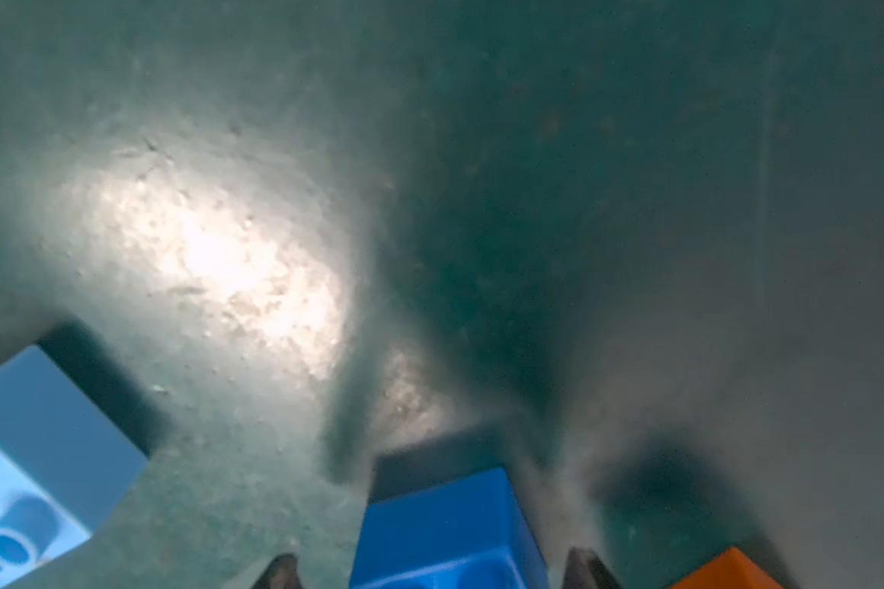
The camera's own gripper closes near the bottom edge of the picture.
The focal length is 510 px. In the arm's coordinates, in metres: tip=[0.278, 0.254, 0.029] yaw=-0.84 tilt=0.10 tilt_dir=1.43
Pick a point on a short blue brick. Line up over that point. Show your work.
Short blue brick: at (446, 586)
Going straight down, the gripper lands at: (422, 587)
Gap right in the picture: about 0.005 m
Gap up in the picture: about 0.001 m
Picture right, in the arm's axes = (cos(yaw), sin(yaw)) = (cos(-0.84), sin(-0.84)) = (0.667, -0.745)
Picture up, in the arm's axes = (-sin(yaw), cos(yaw)) = (0.745, 0.667)
Move = gap right * picture right + gap up * picture up = 0.005 * (0.667, -0.745) + 0.001 * (0.745, 0.667) = (0.004, -0.003) m
New position = tip + move = (0.278, 0.254) + (0.004, -0.003) = (0.282, 0.251) m
Length of the move = sqrt(0.004^2 + (-0.003)^2) = 0.005 m
Lined up already (within 0.02 m)? 0.005 < 0.02, so yes
